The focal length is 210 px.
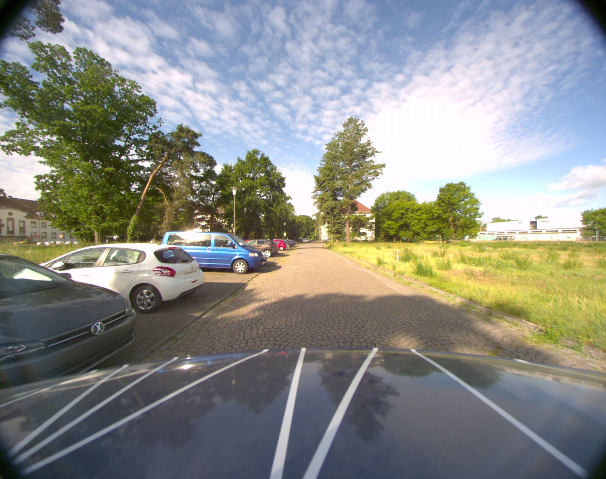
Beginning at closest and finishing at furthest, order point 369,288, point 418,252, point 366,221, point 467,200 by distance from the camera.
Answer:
point 369,288, point 418,252, point 467,200, point 366,221

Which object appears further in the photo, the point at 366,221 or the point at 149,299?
the point at 366,221

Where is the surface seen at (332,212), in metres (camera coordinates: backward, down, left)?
(-49.78, -6.84, -6.56)

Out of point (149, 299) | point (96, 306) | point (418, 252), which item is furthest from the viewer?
point (418, 252)

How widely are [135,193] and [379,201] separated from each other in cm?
6622

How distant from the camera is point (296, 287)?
7287mm

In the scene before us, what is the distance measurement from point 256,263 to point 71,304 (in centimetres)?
708

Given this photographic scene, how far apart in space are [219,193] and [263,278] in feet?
143

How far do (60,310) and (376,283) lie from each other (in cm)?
801

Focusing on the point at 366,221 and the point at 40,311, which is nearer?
the point at 40,311

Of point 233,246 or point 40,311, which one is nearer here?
point 40,311

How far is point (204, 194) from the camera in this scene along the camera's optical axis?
166 ft

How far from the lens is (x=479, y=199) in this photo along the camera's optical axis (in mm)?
36334

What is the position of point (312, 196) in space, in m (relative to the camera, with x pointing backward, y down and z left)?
(-54.84, -11.65, -2.02)

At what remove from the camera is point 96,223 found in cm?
2959

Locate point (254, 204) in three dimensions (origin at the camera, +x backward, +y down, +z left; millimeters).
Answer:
(-55326, -9781, 12995)

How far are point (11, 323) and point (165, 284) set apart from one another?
249 centimetres

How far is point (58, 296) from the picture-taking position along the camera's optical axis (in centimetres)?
299

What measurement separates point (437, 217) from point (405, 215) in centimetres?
917

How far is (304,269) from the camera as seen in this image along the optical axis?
456 inches

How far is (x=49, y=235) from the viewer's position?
79187 mm

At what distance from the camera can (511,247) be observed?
25.7 metres

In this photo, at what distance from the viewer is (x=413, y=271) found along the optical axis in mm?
7865
